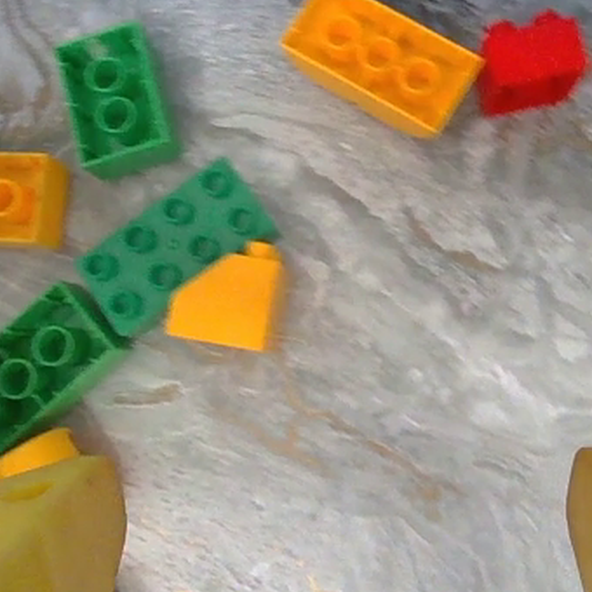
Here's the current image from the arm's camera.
1. In which direction and by how much should the end effector translate sideways to align with the yellow slope at pixel (228, 298) in centimetres?
Left: 3.5 centimeters.
2. How far should you strafe to line up with the orange lego at pixel (382, 54) in centimetres?
Right: 1.4 centimeters.
3. how far to the small red lego at pixel (535, 60) from gripper tips in each direction
Report lengths in centimetres.
Right: 6.3 centimeters / up: 2.7 centimeters / forward: 15.5 centimeters.
4. remaining TCP advance to the yellow slope at pixel (228, 298) in centimetres?
11.4 centimeters.
5. What is the depth gap between the gripper fingertips and the orange lego at pixel (382, 54), along the approach direction only in centimetres?
17.2 centimeters.
